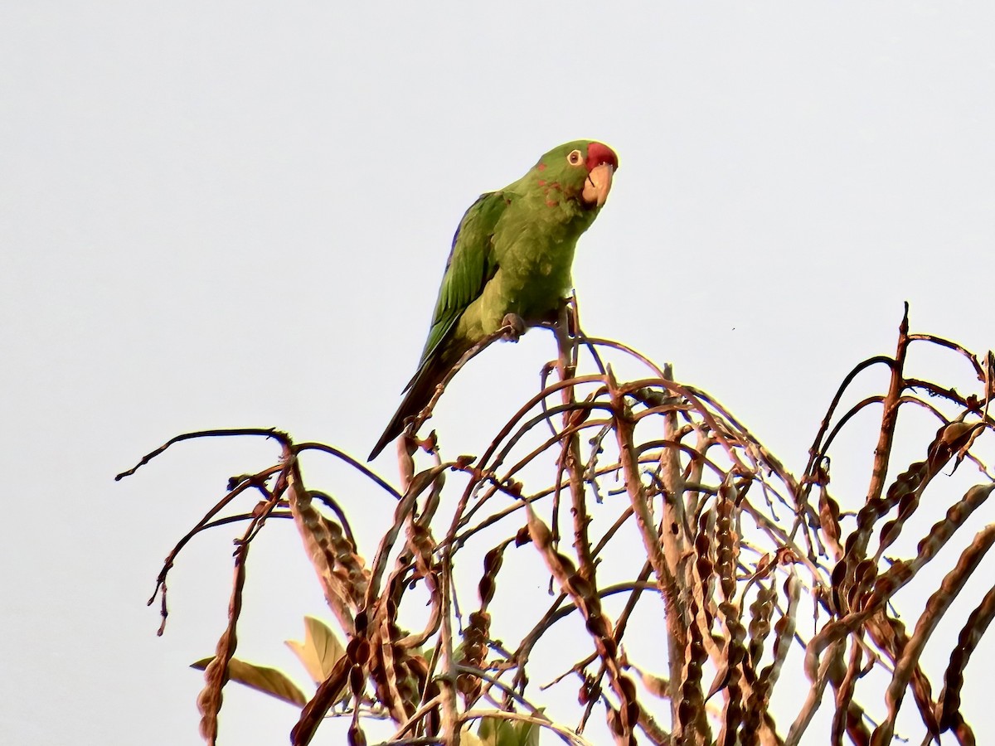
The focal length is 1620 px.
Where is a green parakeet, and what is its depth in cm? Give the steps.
Position in the image: (509, 259)
Opposite edges: (369, 457), (599, 143)
Size in pixels = sqrt((599 - 369)^2 + (457 - 143)^2) = 389 px
True size ≈ 28.0 cm
Distance = focal length * true size / size in pixels = 1620 * 28.0 / 389 = 116.6 cm
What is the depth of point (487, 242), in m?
1.189
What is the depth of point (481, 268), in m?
1.187
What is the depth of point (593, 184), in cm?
115.1
